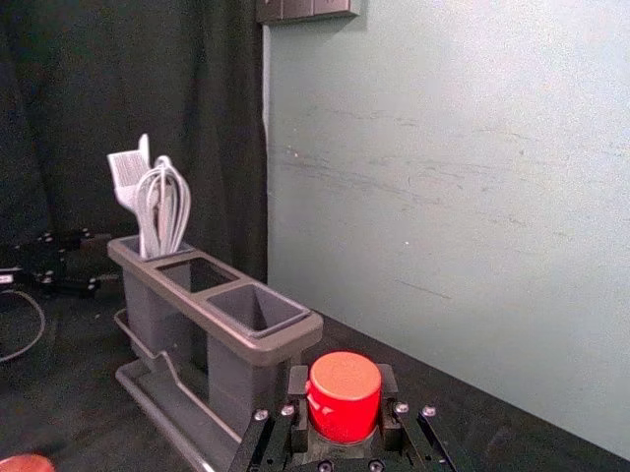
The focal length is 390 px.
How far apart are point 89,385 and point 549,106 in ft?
2.387

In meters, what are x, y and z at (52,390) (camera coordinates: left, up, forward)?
(0.273, -0.161, 0.401)

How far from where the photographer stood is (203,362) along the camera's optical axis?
0.457m

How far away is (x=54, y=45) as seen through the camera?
2.386 ft

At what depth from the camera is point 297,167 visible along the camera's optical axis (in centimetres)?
95.5

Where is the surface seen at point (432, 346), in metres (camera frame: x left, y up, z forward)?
(-0.250, -0.232, 0.819)

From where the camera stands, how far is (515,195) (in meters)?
0.652

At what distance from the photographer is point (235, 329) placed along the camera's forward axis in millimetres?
243

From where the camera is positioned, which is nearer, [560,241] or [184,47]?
[560,241]

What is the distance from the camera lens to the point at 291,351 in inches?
9.53

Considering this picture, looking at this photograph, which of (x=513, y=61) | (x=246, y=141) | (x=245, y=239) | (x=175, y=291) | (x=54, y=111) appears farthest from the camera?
(x=245, y=239)

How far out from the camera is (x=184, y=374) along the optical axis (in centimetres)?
42.3

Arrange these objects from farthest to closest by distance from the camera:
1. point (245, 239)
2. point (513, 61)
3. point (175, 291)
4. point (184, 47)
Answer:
1. point (245, 239)
2. point (184, 47)
3. point (513, 61)
4. point (175, 291)

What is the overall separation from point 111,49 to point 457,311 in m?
0.874

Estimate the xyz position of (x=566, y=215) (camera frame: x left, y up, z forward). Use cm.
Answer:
(-40.0, 3.4, 61.0)

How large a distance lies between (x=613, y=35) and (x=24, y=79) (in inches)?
38.04

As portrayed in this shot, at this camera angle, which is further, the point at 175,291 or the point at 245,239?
the point at 245,239

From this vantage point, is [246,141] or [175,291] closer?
[175,291]

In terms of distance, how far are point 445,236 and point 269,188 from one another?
0.487 meters

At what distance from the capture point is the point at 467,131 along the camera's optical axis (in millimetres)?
681

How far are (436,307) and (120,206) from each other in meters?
0.746

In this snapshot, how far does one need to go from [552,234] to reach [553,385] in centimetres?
27.3

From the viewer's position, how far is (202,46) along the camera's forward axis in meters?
0.872
